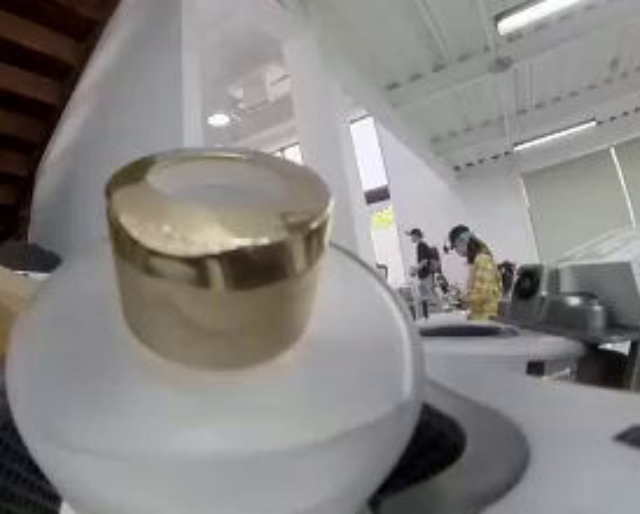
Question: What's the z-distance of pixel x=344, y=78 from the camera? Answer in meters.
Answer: 2.335

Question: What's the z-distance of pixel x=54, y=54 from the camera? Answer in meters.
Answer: 1.259

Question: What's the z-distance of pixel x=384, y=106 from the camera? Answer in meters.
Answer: 3.126

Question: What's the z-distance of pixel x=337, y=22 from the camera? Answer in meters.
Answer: 2.172

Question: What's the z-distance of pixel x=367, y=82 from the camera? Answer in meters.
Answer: 2.813

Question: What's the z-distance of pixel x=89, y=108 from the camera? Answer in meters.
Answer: 1.600

